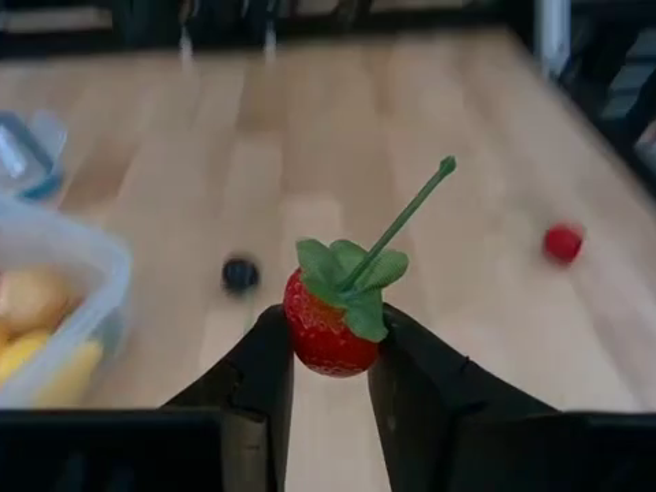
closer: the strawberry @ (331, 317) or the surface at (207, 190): the strawberry @ (331, 317)
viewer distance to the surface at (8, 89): 49.3 centimeters
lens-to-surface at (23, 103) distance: 46.9 centimeters
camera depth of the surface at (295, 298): 9.5 centimeters
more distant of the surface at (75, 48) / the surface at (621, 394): the surface at (75, 48)
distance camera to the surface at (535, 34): 54.0 centimeters
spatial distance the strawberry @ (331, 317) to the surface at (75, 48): 62.3 centimeters
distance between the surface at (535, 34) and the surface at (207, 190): 43.5 centimeters
